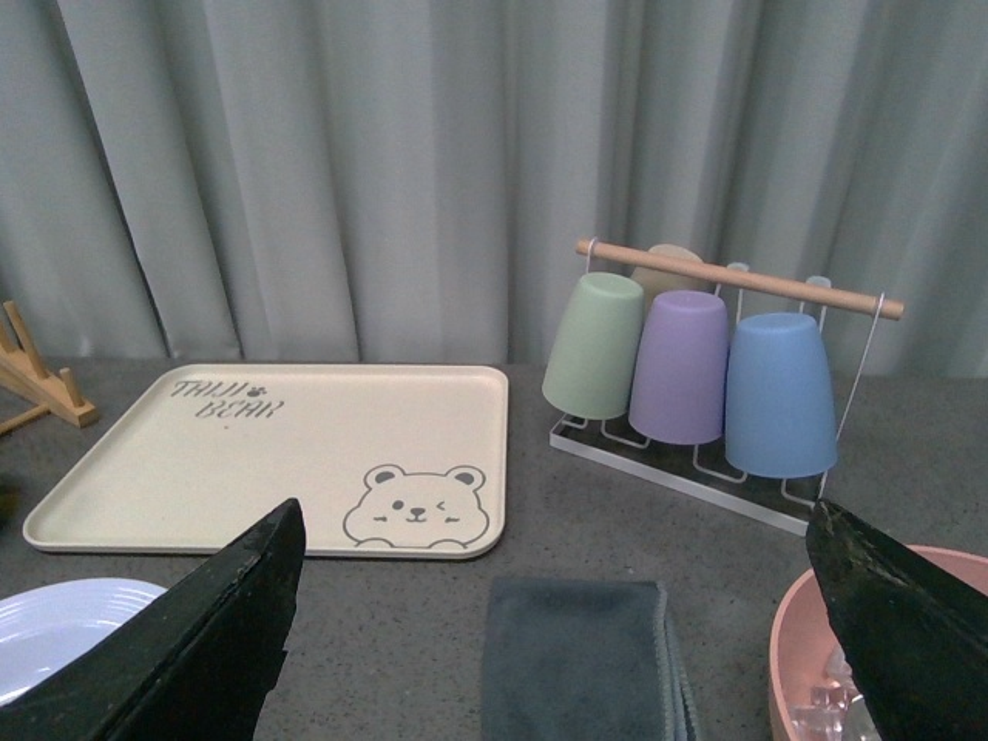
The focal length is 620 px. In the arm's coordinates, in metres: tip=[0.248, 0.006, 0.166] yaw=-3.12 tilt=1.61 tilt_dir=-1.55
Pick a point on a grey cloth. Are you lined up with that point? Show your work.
Grey cloth: pixel (579, 656)
Going straight down, the gripper lands: below the picture
Offset right in the picture ≈ 0.036 m
Offset up in the picture ≈ 0.172 m
Picture right, in the arm's axes = (cos(yaw), sin(yaw)) = (cos(-3.12), sin(-3.12)) = (-1.000, -0.022)
Picture up, in the arm's axes = (-sin(yaw), cos(yaw)) = (0.022, -1.000)
Move = offset right × picture right + offset up × picture up = 0.036 × (-1.000, -0.022) + 0.172 × (0.022, -1.000) = (-0.032, -0.173) m
Target = tip + move = (0.248, 0.006) + (-0.032, -0.173) = (0.216, -0.167) m
Distance to move = √((-0.032)² + (-0.173)²) = 0.176 m
Lined up (within 0.02 m)? 0.176 ≥ 0.02, so no
